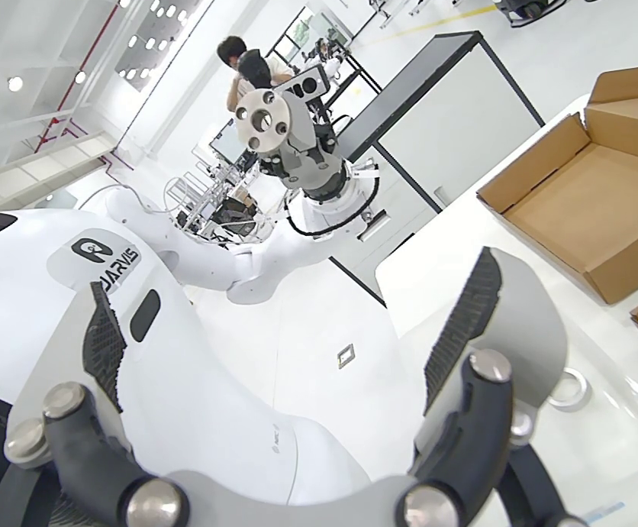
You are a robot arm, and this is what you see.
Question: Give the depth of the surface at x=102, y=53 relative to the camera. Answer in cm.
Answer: 493 centimeters.

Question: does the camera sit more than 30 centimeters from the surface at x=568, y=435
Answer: Yes.

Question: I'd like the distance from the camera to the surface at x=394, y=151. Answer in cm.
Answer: 109 centimeters.

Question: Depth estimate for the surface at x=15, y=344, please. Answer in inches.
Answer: 10 inches.

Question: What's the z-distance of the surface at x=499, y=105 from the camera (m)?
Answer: 1.03 meters.

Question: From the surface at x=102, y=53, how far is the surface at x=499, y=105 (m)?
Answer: 5.88 meters.

